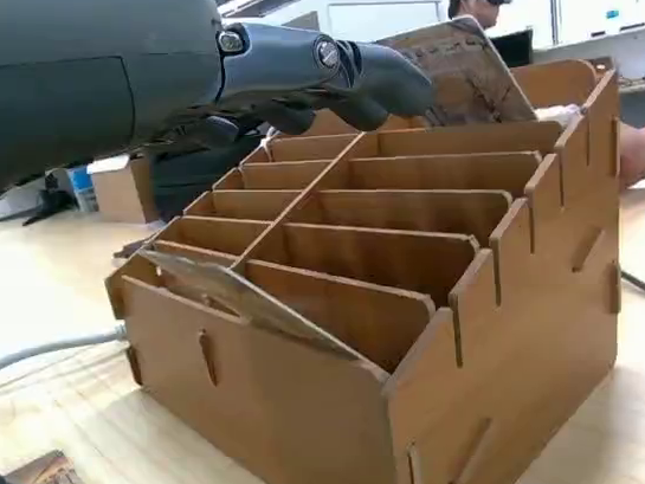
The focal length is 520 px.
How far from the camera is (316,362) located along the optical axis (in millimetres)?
160

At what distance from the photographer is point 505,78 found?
20.6 cm

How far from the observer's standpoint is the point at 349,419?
154 millimetres

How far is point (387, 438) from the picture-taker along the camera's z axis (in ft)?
0.467

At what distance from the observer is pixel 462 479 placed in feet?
0.549

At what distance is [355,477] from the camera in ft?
0.526
